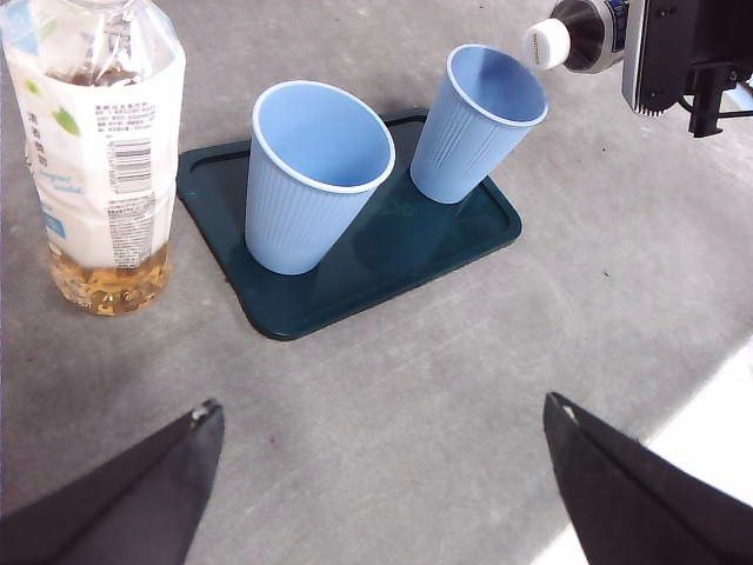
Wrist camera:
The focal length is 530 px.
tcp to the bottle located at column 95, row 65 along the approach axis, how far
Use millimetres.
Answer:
Roughly 100 millimetres ahead of the tips.
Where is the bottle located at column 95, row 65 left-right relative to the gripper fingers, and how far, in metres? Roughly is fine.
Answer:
Close to 0.10 metres to the left.
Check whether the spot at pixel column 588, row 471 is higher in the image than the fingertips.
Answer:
No.
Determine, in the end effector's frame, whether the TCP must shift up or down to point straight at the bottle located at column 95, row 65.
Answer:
Move the gripper up.
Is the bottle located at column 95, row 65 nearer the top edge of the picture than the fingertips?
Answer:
Yes.
